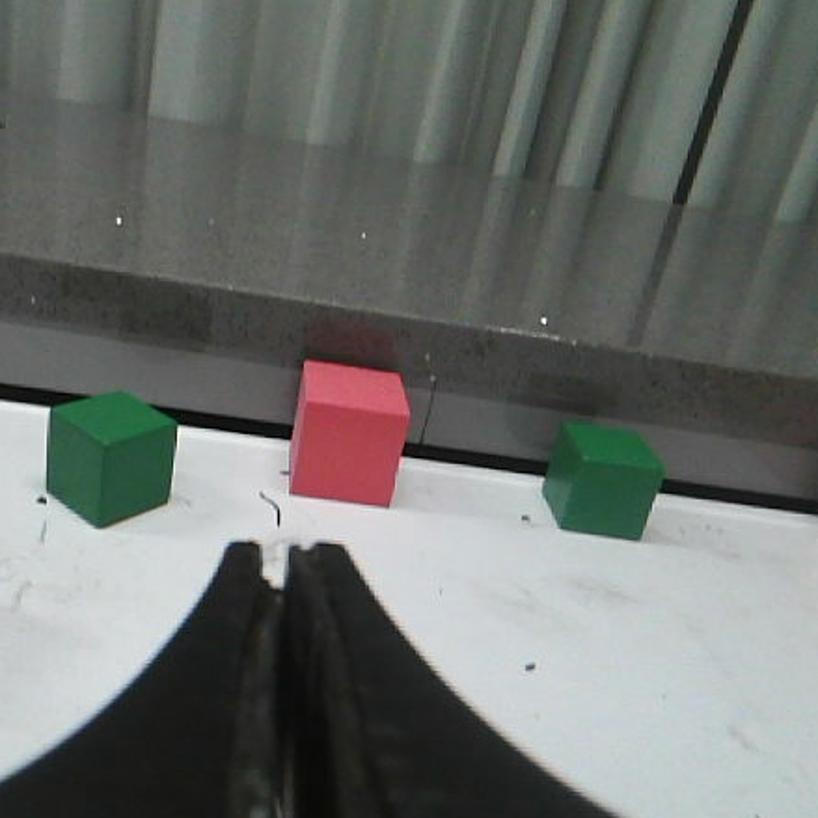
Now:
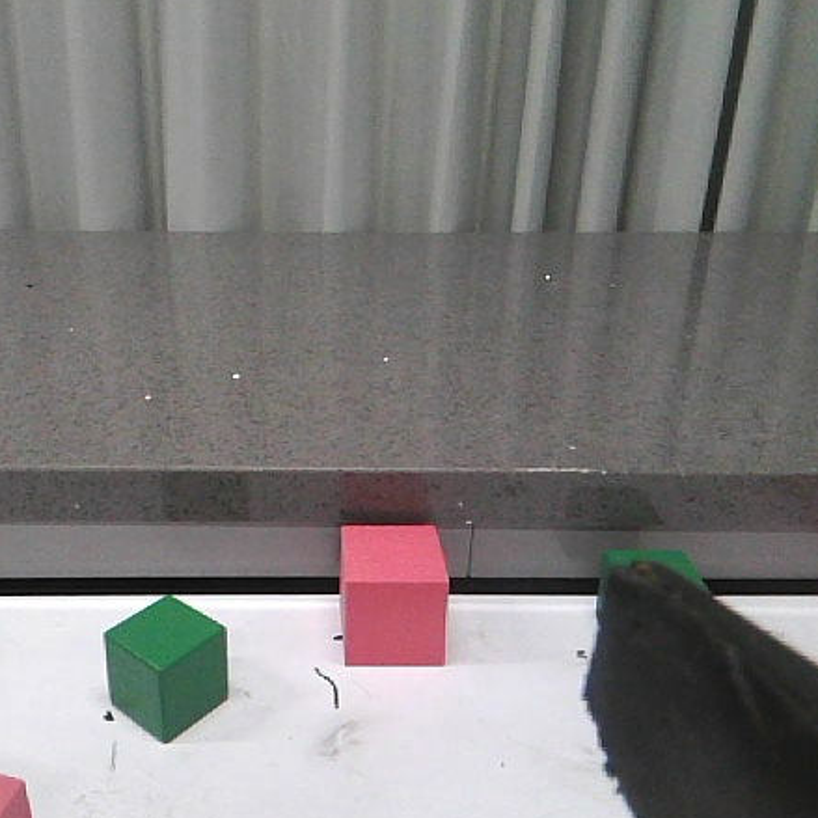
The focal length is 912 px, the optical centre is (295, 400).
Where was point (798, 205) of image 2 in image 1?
[769, 191]
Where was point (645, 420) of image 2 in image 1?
[616, 314]
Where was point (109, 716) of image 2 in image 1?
[42, 500]
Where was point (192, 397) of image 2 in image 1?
[164, 229]
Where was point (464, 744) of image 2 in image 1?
[405, 569]
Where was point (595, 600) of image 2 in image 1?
[542, 479]
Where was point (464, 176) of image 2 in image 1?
[455, 106]
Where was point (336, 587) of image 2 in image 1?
[289, 429]
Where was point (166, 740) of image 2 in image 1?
[100, 526]
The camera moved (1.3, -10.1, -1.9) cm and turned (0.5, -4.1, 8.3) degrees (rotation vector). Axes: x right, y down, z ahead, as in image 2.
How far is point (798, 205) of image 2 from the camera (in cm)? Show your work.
In image 1: (769, 191)
Lens distortion: small
Corrected for the turn = (769, 191) rotated by (-0.5, 4.1, -8.3) degrees = (817, 118)
Shift in y = 118 - 205 = -87 px
Pixels from centre = 118 - 400 = -282 px
Depth = (focal length * move down - pixels from centre * move ahead) / shift = (912 * (-10.1) - (-282) * (-1.9)) / (-87) = (-9211.2 - 535.8) / (-87) = -9747 / (-87) = 112.0 cm
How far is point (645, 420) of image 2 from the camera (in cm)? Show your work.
In image 1: (616, 314)
Lens distortion: small
Corrected for the turn = (616, 314) rotated by (-0.5, 4.1, -8.3) degrees = (675, 268)
Shift in y = 268 - 420 = -152 px
Pixels from centre = 268 - 400 = -132 px
Depth = (focal length * move down - pixels from centre * move ahead) / shift = (912 * (-10.1) - (-132) * (-1.9)) / (-152) = (-9211.2 - 250.8) / (-152) = -9462 / (-152) = 62.2 cm
